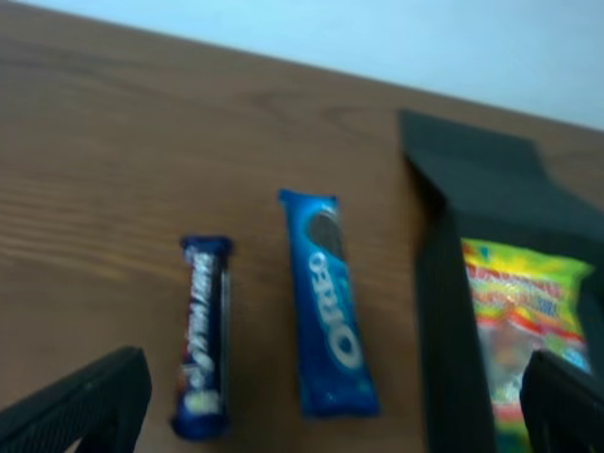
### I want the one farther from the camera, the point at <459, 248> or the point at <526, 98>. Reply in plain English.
The point at <526, 98> is farther.

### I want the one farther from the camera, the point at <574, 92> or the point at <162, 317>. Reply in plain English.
The point at <574, 92> is farther.

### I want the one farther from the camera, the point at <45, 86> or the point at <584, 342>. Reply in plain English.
The point at <45, 86> is farther.

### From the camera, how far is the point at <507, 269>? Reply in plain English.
34.5 centimeters.

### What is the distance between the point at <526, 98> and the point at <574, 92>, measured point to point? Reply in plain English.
Approximately 6.7 centimeters.

